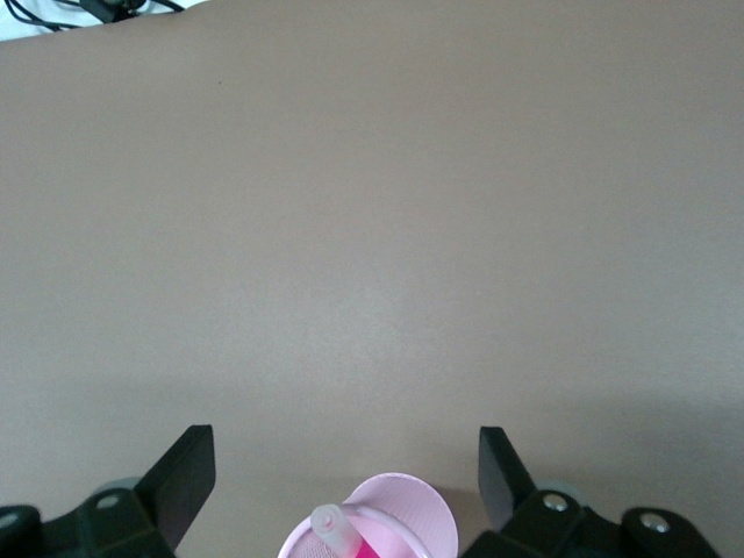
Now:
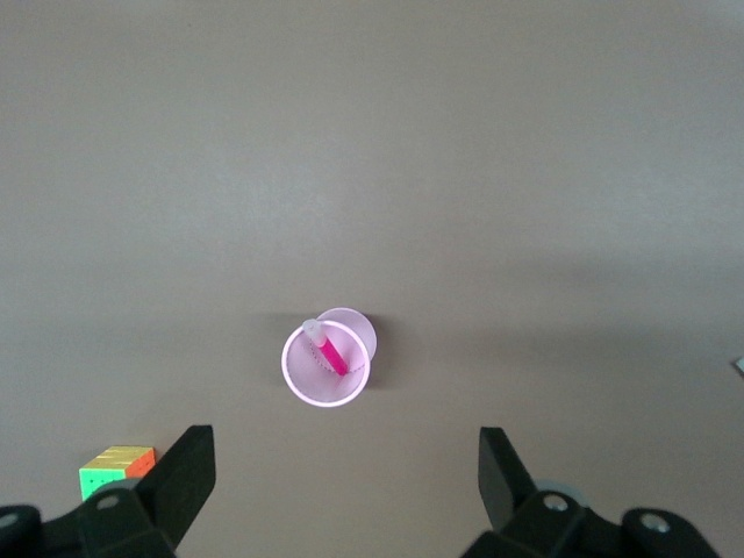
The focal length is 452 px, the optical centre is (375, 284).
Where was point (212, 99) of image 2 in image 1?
[232, 158]
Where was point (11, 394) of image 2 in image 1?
out of view
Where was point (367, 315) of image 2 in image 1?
[438, 488]
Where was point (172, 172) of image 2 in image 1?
[170, 251]
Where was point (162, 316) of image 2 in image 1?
[122, 459]
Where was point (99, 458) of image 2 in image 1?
out of view
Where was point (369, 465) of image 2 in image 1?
out of view
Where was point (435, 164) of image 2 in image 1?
[549, 233]
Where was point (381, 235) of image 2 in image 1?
[462, 345]
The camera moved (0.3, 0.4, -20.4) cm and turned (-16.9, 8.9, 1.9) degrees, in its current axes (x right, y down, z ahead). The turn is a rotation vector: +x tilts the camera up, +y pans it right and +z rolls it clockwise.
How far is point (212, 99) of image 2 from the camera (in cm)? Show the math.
Match in image 1: (232, 158)
Lens distortion: small
Corrected for the turn = (232, 158) rotated by (16.9, -8.9, -1.9) degrees = (114, -13)
Disparity in y = -13 − 99 = -112 px
Pixels from centre = -13 − 284 = -297 px
Depth = (focal length × move down − pixels from centre × move ahead) ÷ disparity = (452 × 0.4 − (-297) × (-20.4)) ÷ (-112) = (180.8 − 6058.8) ÷ (-112) = -5878 ÷ (-112) = 52.5 cm
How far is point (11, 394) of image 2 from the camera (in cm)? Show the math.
Match in image 1: out of view, so can't triangulate
Estimated depth ≈ 60.7 cm
